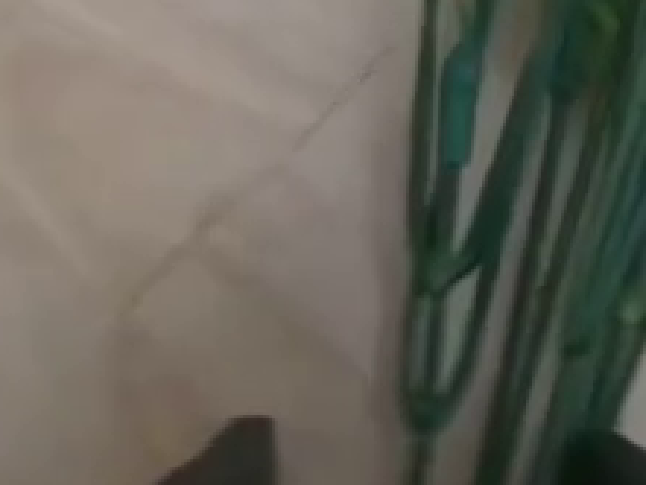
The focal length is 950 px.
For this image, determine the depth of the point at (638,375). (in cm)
about 12.0 centimetres

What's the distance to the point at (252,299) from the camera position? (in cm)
about 11.3 centimetres

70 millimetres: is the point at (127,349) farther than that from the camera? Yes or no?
yes

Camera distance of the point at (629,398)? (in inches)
about 4.7 inches

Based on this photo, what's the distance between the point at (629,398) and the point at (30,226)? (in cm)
about 7.7 centimetres

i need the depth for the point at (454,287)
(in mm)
about 114 millimetres

